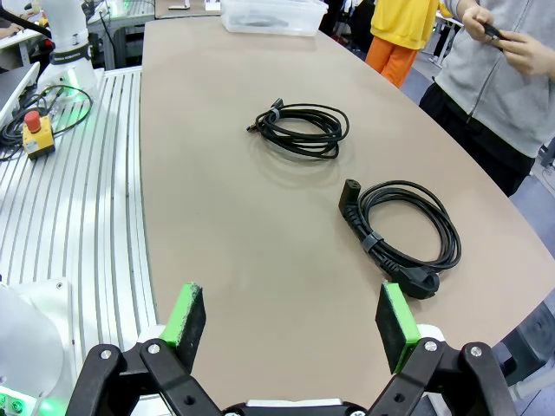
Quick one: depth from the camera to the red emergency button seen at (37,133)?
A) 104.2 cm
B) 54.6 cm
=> B
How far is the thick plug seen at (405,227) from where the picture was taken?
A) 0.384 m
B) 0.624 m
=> A
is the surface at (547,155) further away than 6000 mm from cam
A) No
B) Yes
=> A
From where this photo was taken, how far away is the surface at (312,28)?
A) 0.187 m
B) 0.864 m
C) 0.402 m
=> B
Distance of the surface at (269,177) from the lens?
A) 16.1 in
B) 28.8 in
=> A
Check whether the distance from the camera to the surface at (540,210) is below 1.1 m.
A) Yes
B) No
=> B
